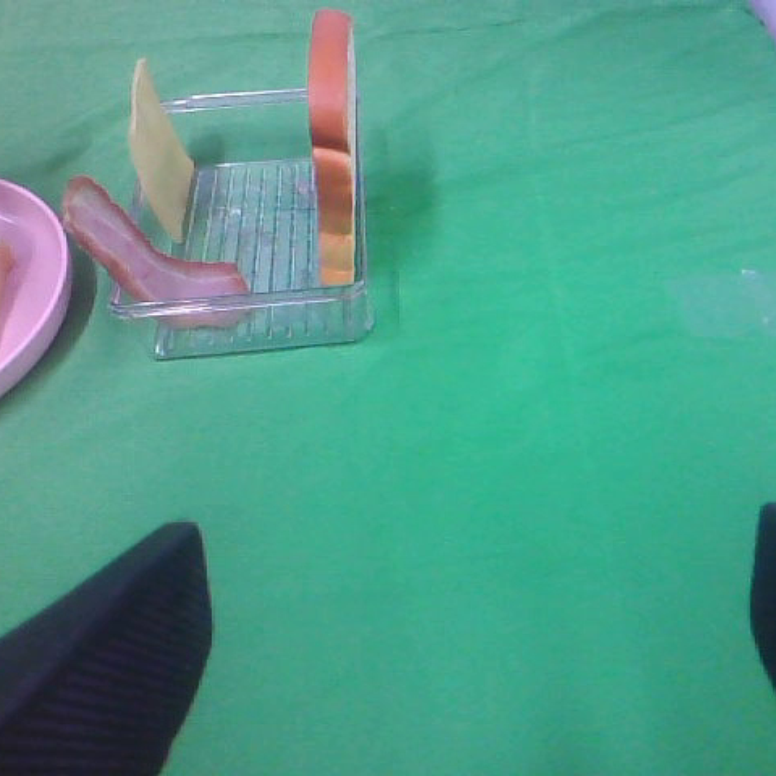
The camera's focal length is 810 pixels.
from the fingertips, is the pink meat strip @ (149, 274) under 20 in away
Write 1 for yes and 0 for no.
1
